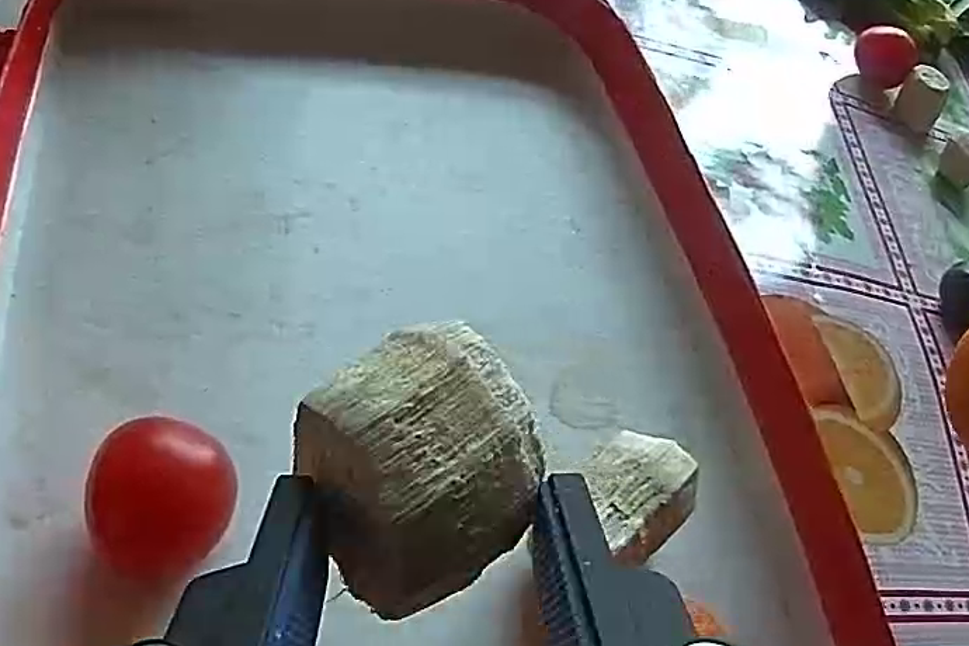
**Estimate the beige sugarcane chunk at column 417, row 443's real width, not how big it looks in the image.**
roughly 31 mm

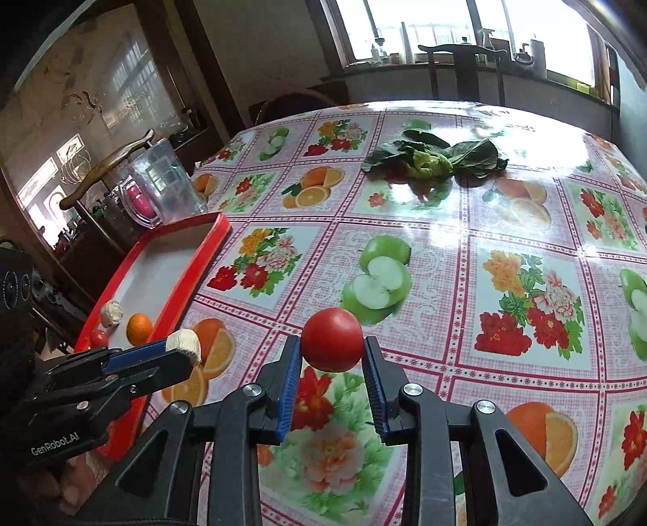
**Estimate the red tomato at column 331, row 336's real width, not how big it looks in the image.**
roughly 30 mm

